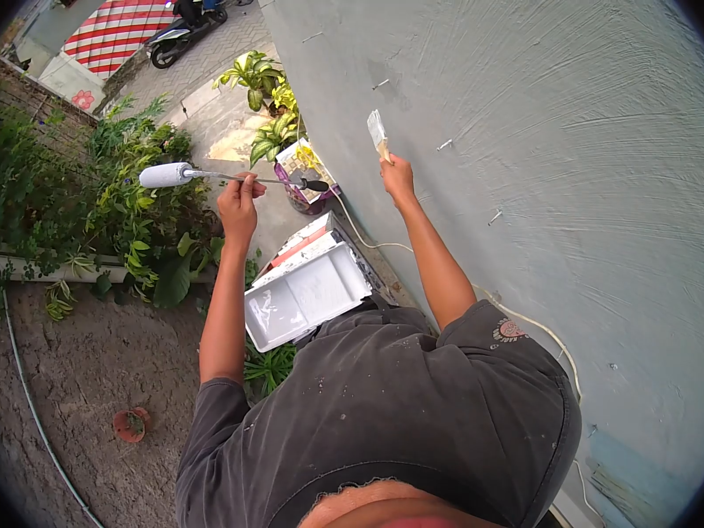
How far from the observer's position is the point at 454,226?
0.729 m

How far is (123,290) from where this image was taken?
134.6 cm

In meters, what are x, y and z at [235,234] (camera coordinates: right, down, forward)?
(-0.205, -0.051, 0.444)

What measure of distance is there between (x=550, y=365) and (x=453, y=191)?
1.580ft

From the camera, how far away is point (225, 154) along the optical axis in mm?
2700

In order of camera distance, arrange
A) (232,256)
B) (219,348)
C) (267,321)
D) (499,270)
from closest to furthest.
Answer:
(219,348), (232,256), (499,270), (267,321)

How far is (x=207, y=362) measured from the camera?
0.401 meters

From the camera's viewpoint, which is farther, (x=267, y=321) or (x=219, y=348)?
(x=267, y=321)

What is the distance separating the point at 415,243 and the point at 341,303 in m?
0.253

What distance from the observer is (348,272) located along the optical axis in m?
0.708

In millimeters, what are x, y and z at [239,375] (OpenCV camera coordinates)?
(-199, 199, 423)

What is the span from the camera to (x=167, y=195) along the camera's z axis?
1.781m

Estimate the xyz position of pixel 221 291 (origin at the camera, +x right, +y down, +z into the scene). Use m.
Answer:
(-0.232, 0.050, 0.441)

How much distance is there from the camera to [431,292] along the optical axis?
0.491 m

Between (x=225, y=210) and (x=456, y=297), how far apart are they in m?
0.437

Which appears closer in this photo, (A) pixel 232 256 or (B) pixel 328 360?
(B) pixel 328 360

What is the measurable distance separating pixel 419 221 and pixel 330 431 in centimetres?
40.0

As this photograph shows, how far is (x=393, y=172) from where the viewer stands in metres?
0.531

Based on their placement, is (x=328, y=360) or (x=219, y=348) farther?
(x=219, y=348)

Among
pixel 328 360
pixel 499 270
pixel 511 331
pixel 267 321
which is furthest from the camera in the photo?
pixel 267 321

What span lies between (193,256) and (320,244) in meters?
1.870

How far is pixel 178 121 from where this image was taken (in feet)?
9.903

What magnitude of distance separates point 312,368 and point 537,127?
1.401 feet
